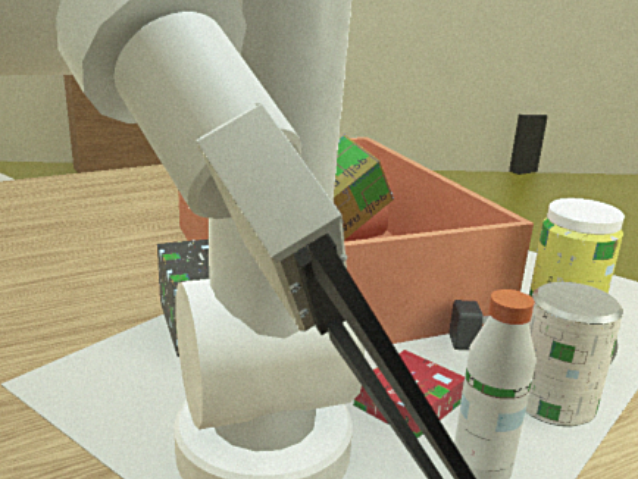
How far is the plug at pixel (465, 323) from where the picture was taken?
68.4 cm.
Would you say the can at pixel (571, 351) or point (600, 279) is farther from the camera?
Looks like point (600, 279).
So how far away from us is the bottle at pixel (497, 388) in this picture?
Somewhere near 48.0 cm.
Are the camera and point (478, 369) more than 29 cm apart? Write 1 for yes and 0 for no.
1
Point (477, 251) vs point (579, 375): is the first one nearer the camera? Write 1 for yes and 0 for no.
0
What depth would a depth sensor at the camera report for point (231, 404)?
It's roughly 44.5 cm from the lens.
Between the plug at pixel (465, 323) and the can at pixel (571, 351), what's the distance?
Around 14.1 cm, point to point.
